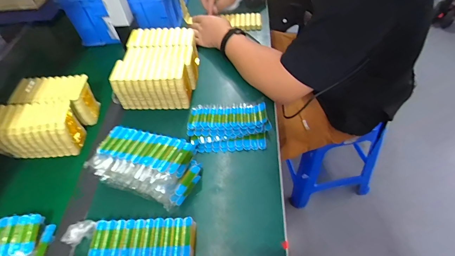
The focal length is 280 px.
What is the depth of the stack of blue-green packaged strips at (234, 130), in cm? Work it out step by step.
Opposite edges: (187, 130), (271, 124)
Real span ≈ 17.5 cm
Apparent span = √((271 - 187)² + (130 - 124)²) = 84 px
Depth = focal length · real span / apparent span = 280 · 17.5 / 84 = 58.3 cm
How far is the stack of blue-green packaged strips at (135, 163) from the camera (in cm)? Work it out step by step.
Opposite edges: (100, 143), (196, 183)
Real span ≈ 18.8 cm
Apparent span = √((196 - 100)² + (183 - 143)²) = 104 px
Depth = focal length · real span / apparent span = 280 · 18.8 / 104 = 50.6 cm
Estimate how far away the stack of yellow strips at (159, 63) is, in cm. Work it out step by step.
Opposite edges: (109, 76), (198, 76)
Real span ≈ 21.2 cm
Apparent span = 198 - 109 = 89 px
Depth = focal length · real span / apparent span = 280 · 21.2 / 89 = 66.7 cm
